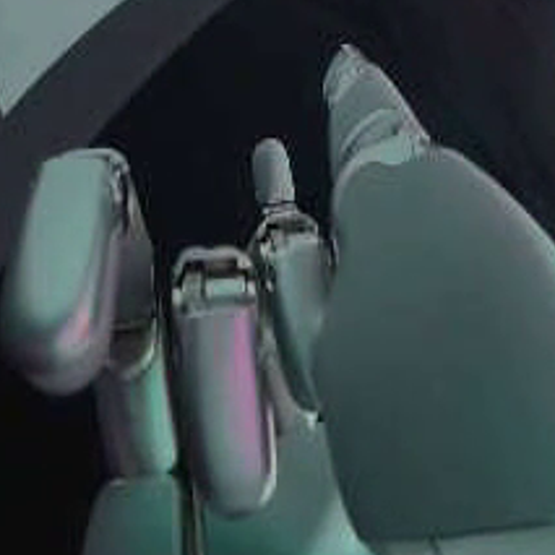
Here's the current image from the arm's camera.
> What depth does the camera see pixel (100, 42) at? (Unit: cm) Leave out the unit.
22.5
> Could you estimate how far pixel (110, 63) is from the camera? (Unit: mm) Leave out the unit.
255
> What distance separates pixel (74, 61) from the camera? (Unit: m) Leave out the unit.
0.211
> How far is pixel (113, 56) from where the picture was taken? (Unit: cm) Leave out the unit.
25.2
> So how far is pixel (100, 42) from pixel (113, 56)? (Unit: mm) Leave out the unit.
28
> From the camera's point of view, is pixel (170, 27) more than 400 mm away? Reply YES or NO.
NO
